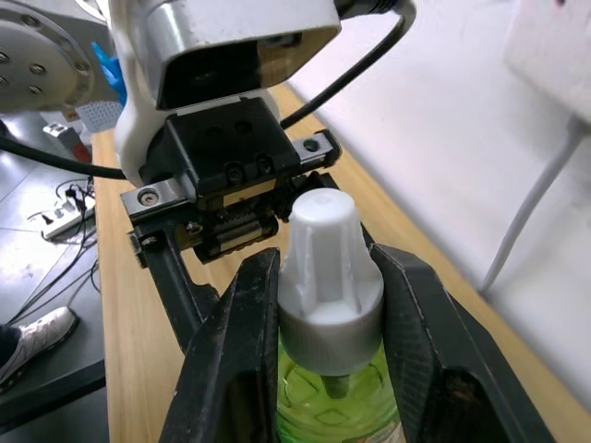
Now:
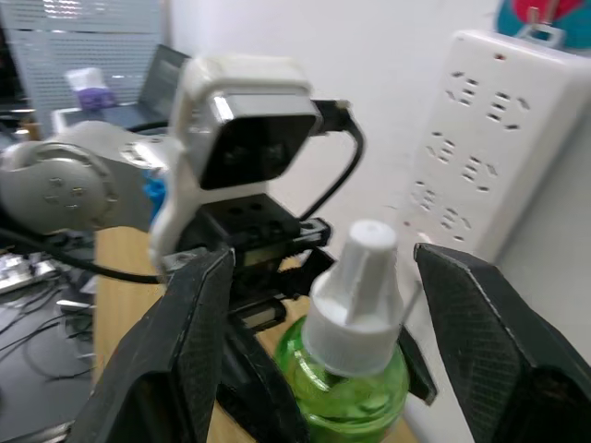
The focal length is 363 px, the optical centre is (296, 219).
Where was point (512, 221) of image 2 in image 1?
out of view
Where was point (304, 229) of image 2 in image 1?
moved
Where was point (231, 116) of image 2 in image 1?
moved
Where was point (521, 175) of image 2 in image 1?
out of view
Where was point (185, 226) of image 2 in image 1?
moved
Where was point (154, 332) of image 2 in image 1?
on the gripper
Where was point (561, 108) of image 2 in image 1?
out of view
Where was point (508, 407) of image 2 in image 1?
on the gripper
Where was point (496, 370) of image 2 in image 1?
on the gripper
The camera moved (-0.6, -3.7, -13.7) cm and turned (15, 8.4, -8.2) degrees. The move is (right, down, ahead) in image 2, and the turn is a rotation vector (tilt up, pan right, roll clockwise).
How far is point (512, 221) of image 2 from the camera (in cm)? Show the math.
Match in image 1: out of view, so can't triangulate
Depth ≈ 23.0 cm
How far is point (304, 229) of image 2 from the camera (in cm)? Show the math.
Match in image 1: it moved, so can't triangulate
Depth ≈ 17.4 cm
